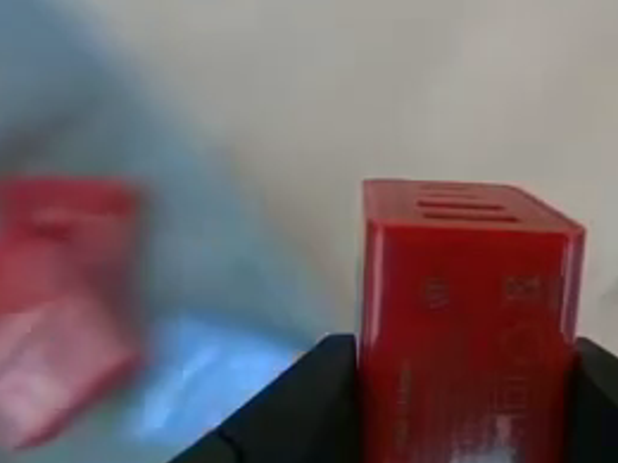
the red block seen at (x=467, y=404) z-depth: 9 centimeters
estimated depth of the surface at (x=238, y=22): 29 centimeters
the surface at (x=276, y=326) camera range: 27 centimeters
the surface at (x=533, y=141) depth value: 26 centimeters
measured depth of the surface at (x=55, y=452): 28 centimeters
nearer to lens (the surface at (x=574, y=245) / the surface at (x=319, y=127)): the surface at (x=574, y=245)
